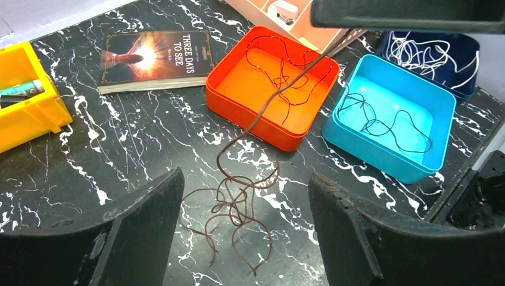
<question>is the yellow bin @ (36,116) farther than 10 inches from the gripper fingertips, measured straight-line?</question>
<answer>yes</answer>
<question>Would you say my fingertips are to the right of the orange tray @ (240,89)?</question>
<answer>yes</answer>
